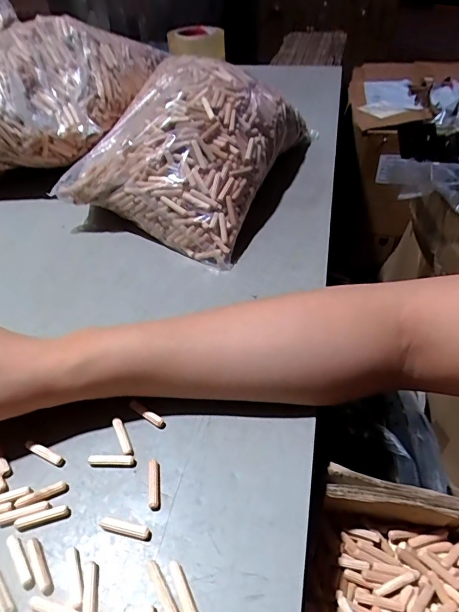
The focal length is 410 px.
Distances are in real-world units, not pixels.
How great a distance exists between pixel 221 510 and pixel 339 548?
113mm

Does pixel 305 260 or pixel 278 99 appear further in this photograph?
pixel 278 99

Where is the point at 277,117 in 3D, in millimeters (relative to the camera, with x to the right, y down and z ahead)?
(59, -228, 507)

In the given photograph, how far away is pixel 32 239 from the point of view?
1.486ft

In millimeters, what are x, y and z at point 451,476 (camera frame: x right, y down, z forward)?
(339, 261, 625)

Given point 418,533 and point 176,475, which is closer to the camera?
point 176,475

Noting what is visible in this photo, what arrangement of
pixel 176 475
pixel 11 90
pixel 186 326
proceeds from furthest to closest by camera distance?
pixel 11 90 → pixel 186 326 → pixel 176 475

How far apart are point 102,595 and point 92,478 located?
66 millimetres

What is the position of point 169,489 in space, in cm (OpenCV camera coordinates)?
(-3.6, 11.1, 24.4)

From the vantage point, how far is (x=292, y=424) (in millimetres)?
275

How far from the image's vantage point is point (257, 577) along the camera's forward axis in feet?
0.69

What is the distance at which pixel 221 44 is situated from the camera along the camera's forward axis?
37.36 inches

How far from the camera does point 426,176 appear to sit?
1.866ft

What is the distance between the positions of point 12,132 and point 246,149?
27.2cm

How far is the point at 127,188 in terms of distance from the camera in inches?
16.37

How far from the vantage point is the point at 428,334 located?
0.839 feet

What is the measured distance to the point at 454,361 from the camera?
246 millimetres

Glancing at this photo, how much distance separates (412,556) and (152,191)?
1.215 feet

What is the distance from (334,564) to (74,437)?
0.20 metres

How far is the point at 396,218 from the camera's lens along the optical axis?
0.93 metres

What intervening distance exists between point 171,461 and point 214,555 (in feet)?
0.20

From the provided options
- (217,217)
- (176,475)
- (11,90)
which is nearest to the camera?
(176,475)

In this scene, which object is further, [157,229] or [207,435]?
[157,229]
